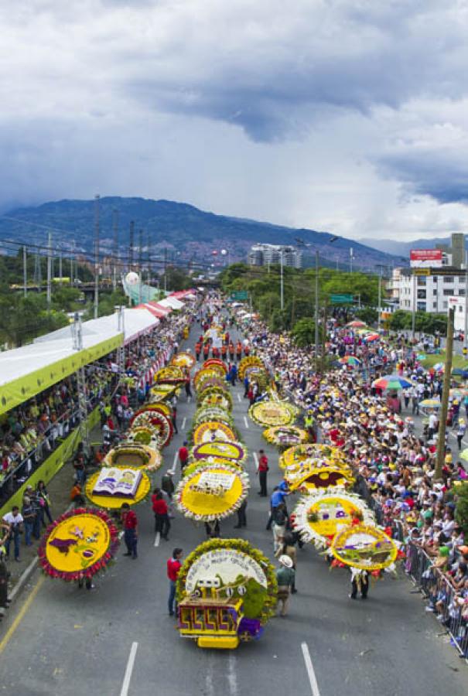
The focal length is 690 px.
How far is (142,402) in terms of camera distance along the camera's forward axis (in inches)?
1358

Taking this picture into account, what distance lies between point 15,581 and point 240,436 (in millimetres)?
12532

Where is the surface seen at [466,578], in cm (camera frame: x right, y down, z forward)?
(407, 403, 1204)

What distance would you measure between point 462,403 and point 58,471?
21511mm

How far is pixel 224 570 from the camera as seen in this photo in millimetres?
11766

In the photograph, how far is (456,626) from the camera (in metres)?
11.9

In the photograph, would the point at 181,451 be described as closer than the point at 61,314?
Yes

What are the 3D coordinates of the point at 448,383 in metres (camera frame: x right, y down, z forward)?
(6.05, 0.99, 19.39)

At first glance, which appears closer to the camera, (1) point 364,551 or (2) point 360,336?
(1) point 364,551

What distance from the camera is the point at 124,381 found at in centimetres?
3394

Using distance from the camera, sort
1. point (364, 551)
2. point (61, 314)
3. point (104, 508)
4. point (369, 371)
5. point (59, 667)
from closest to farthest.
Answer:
1. point (59, 667)
2. point (364, 551)
3. point (104, 508)
4. point (369, 371)
5. point (61, 314)

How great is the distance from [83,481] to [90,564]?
7.89 meters

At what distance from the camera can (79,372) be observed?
83.6 feet

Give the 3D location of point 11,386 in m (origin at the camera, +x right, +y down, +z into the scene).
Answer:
(-5.42, 0.93, 16.72)

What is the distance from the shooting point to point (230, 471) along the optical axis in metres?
17.2

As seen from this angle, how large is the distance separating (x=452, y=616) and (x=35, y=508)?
32.3ft

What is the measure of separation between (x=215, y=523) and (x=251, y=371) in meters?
23.1

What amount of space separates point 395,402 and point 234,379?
462 inches

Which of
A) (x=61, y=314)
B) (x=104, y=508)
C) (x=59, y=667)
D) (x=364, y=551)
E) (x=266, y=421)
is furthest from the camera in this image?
(x=61, y=314)

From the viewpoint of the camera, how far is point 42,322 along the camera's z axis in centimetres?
4631

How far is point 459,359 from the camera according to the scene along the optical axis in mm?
51750

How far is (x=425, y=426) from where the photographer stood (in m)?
29.1

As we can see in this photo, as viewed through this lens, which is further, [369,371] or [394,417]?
[369,371]
